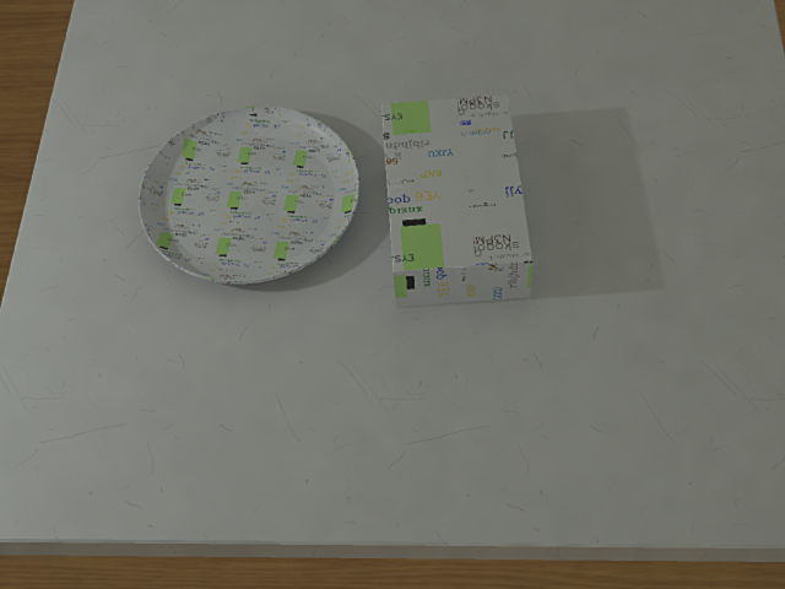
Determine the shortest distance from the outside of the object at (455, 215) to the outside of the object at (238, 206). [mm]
approx. 24 mm
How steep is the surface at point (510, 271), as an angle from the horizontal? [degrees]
approx. 90 degrees
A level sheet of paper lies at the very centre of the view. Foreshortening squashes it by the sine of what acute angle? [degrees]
approx. 56 degrees
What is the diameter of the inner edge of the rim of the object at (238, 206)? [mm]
approx. 193 mm
